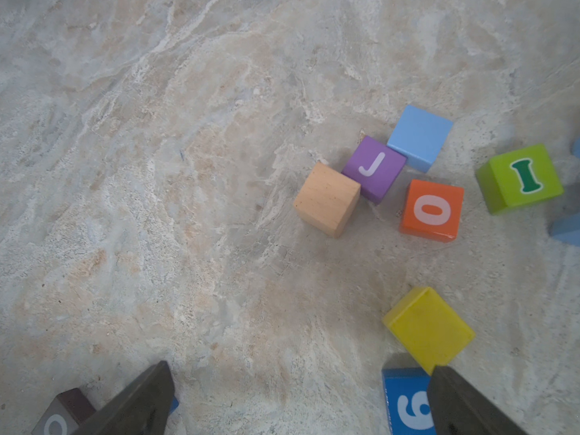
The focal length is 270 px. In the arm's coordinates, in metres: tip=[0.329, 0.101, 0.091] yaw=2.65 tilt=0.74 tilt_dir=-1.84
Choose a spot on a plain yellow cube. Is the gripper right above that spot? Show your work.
Plain yellow cube: at (426, 325)
Where the gripper would land: (324, 342)
Error right in the picture ≈ 0.055 m
Error up in the picture ≈ 0.014 m
Picture right, in the arm's axes = (cos(yaw), sin(yaw)) = (cos(2.65), sin(2.65)) = (-0.882, 0.472)
Picture up, in the arm's axes = (-sin(yaw), cos(yaw)) = (-0.472, -0.882)
Move = error right · picture right + error up · picture up = 0.055 · (-0.882, 0.472) + 0.014 · (-0.472, -0.882) = (-0.055, 0.014) m
Target = tip + move = (0.329, 0.101) + (-0.055, 0.014) = (0.274, 0.115) m
Length of the move = √((-0.055)² + 0.014²) = 0.057 m
Lined up (within 0.02 m)? 0.057 ≥ 0.02, so no
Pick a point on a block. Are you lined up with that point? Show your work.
Block: at (421, 131)
Where the gripper would land: (324, 342)
Error right in the picture ≈ 0.065 m
Error up in the picture ≈ 0.121 m
Picture right, in the arm's axes = (cos(yaw), sin(yaw)) = (cos(2.65), sin(2.65)) = (-0.882, 0.472)
Picture up, in the arm's axes = (-sin(yaw), cos(yaw)) = (-0.472, -0.882)
Move = error right · picture right + error up · picture up = 0.065 · (-0.882, 0.472) + 0.121 · (-0.472, -0.882) = (-0.114, -0.076) m
Target = tip + move = (0.329, 0.101) + (-0.114, -0.076) = (0.215, 0.025) m
Length of the move = √((-0.114)² + (-0.076)²) = 0.137 m
Lined up (within 0.02 m)? 0.137 ≥ 0.02, so no
